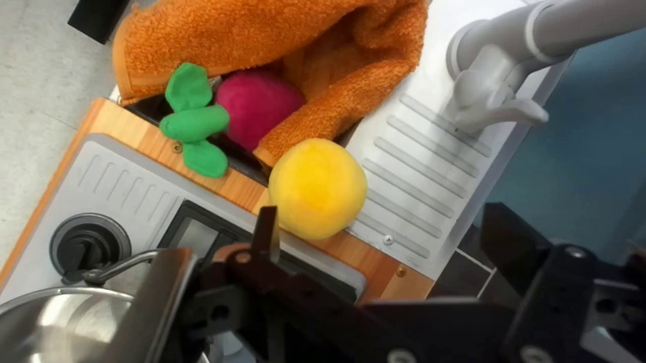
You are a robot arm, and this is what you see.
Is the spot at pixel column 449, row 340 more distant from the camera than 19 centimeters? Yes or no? No
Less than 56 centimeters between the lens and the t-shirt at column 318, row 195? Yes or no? I'd need a view that shows the t-shirt, and this one doesn't.
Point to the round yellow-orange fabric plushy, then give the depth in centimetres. column 318, row 189, 21.2 centimeters
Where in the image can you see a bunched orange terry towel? column 207, row 46
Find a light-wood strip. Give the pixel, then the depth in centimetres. column 237, row 187, 26.3 centimeters
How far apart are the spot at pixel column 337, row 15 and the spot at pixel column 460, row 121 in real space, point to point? ~9.6 centimeters
